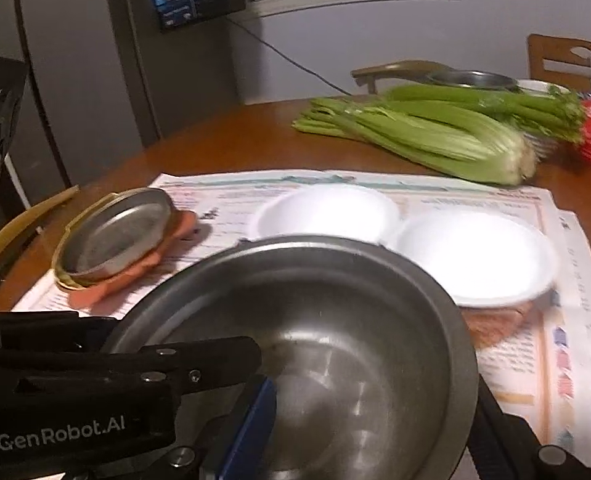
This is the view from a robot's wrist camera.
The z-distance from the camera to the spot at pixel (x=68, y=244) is 37.3 centimetres.
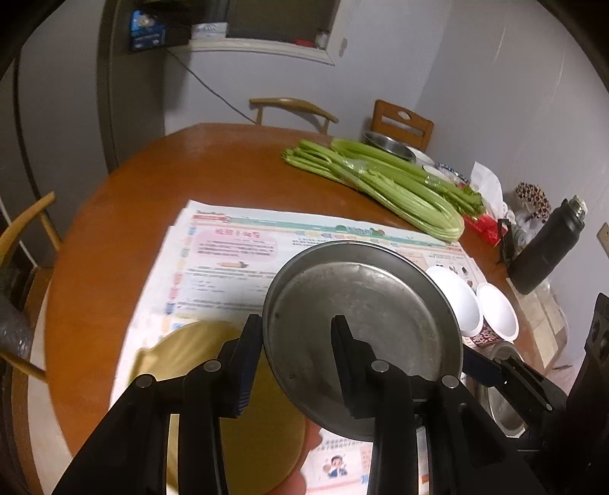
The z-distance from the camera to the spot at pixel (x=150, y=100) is 75.9 centimetres.
